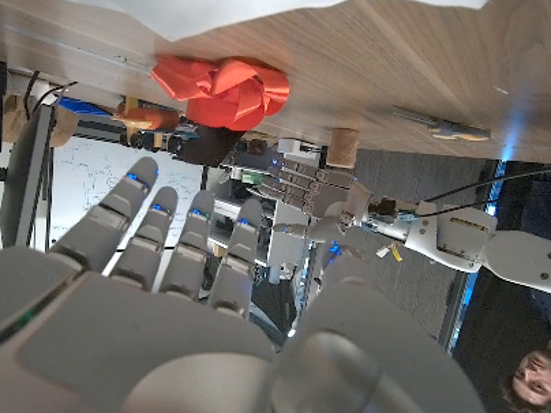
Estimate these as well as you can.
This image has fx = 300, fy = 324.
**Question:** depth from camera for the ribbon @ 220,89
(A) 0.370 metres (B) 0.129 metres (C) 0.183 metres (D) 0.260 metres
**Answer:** (A) 0.370 metres

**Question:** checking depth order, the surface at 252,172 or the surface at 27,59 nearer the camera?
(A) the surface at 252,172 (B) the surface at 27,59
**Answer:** (B) the surface at 27,59

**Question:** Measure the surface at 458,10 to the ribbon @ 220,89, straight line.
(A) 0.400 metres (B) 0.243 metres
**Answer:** (B) 0.243 metres

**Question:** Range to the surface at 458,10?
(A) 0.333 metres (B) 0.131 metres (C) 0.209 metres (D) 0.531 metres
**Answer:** (C) 0.209 metres

